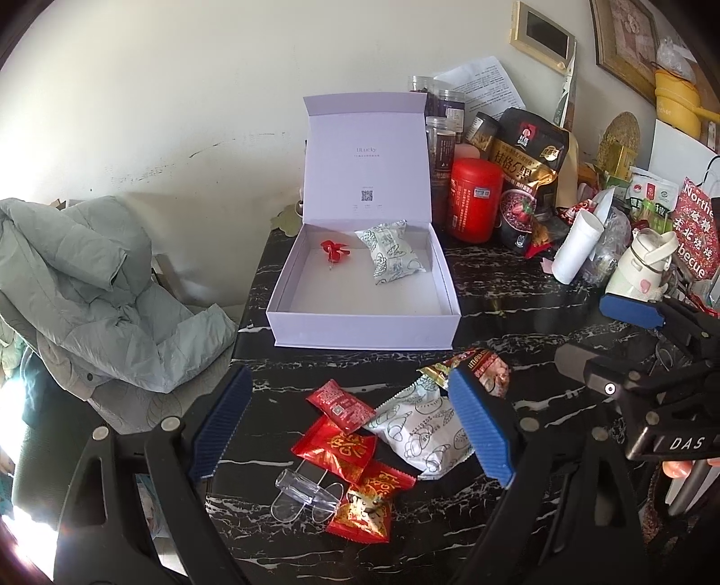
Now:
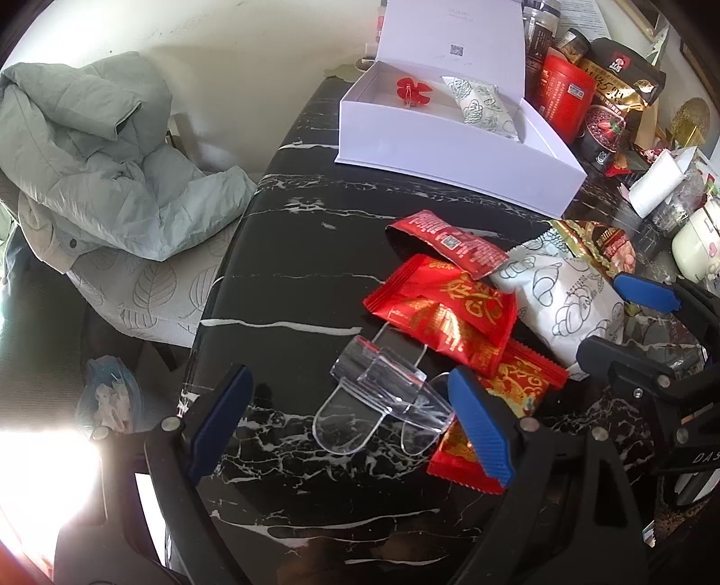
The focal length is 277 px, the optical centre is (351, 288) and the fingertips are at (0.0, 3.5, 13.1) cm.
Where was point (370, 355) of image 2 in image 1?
[292, 478]
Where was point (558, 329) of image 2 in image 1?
[407, 454]
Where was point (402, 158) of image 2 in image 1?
[316, 340]
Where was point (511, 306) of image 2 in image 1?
[372, 445]
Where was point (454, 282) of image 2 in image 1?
[335, 437]
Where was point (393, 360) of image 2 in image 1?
[304, 480]
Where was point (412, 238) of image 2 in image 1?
[317, 408]
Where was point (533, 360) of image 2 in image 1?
[391, 472]
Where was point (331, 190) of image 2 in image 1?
[273, 371]
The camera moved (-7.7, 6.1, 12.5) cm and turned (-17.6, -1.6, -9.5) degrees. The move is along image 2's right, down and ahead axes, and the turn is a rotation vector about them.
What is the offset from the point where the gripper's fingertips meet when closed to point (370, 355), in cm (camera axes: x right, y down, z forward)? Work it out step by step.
Match in image 1: (292, 478)
Lens distortion: too large to triangulate
Depth by eye ≈ 12.6 cm
Right of the camera = (x − centre x) × depth ÷ focal length = (370 − 351) × 12.6 ÷ 277 = 0.9 cm
Down from the camera = (y − centre y) × depth ÷ focal length = (355 − 288) × 12.6 ÷ 277 = 3.0 cm
From the fingertips = (right, down, depth) − fingertips = (0.9, 3.0, 12.6) − (0.0, 3.5, 13.1) = (0.9, -0.5, -0.5) cm
Between the fingers? yes
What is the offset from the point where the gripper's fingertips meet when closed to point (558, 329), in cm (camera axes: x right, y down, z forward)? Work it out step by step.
Match in image 1: (407, 454)
Lens distortion: too large to triangulate
Depth by eye ≈ 11.9 cm
Right of the camera ≈ 11.3 cm
Down from the camera ≈ 2.3 cm
From the fingertips = (right, down, depth) − fingertips = (11.3, 2.3, 11.9) − (0.0, 3.5, 13.1) = (11.3, -1.2, -1.2) cm
Between the fingers? no
